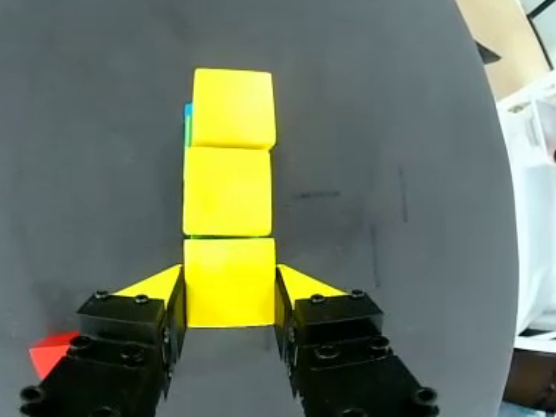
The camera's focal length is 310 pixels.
Operator: What distance separates the spot at pixel column 324, row 147 from the yellow cube seen at column 229, row 281 (m)? Reply in plain English.
Robot: It's about 0.134 m.
Operator: Would you say the yellow cube seen at column 229, row 281 or the spot at pixel column 308, row 338 is farther from the camera? Reply in plain English.
Robot: The yellow cube seen at column 229, row 281 is farther.
Operator: How far is the spot at pixel column 339, row 213 located from the spot at pixel column 107, row 99 (m)? Reply in plain English.
Robot: Looks like 0.173 m.
Operator: the spot at pixel column 492, row 153 or the spot at pixel column 238, row 25 nearer to camera
Reply in plain English.
Robot: The spot at pixel column 238, row 25 is nearer.
Operator: In this picture, how far from the camera is the spot at pixel column 324, row 147 (m)? Reply in plain English.
Robot: 0.209 m.
Operator: Less than 0.085 m between the lens and the spot at pixel column 107, row 99? Return a boolean.
Robot: false
